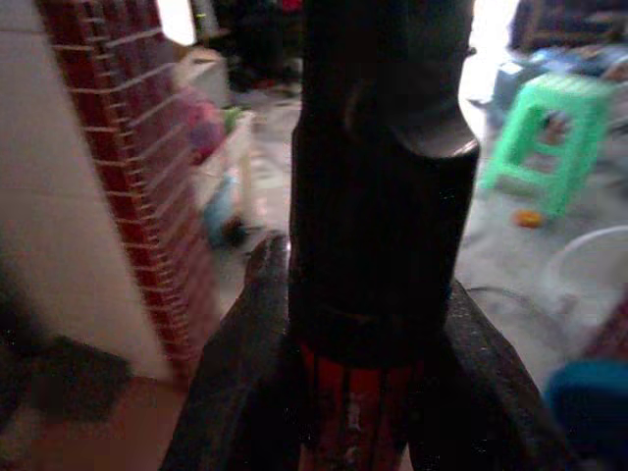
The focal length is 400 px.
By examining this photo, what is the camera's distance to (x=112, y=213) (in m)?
0.614

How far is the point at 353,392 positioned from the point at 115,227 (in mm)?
655

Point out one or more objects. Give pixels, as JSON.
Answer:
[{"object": "black cap", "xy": [378, 245]}]

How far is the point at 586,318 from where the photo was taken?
92.2 cm

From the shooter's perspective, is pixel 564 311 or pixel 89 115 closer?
pixel 89 115

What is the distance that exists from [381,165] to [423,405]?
1.50 inches

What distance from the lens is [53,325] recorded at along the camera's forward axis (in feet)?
2.748

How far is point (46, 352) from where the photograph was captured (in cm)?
84.7

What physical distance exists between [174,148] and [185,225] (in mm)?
138

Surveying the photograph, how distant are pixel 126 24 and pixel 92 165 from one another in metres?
0.196

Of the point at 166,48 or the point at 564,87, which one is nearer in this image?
the point at 166,48

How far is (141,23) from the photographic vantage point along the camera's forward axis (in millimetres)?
551

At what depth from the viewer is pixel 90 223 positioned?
64.1cm

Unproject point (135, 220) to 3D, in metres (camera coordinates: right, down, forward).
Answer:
(-0.275, -0.021, 0.609)

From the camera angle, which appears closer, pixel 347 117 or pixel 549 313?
pixel 347 117

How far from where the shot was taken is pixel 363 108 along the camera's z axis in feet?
0.198

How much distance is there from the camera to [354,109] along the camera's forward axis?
0.061 meters

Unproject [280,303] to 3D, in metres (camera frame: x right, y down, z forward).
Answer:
(-0.006, 0.011, 0.066)
